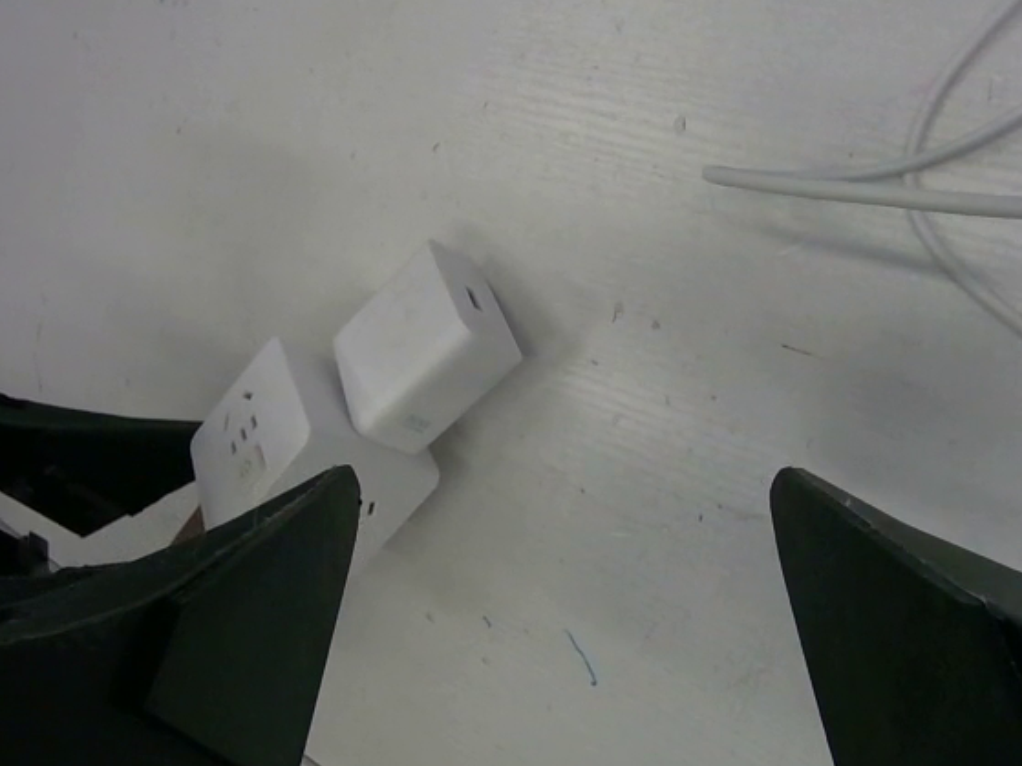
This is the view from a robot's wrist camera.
**Question:** Hey, how wide's the white plug seen at (428,346), in centimetres? Leave out the unit.
**Answer:** 6.5

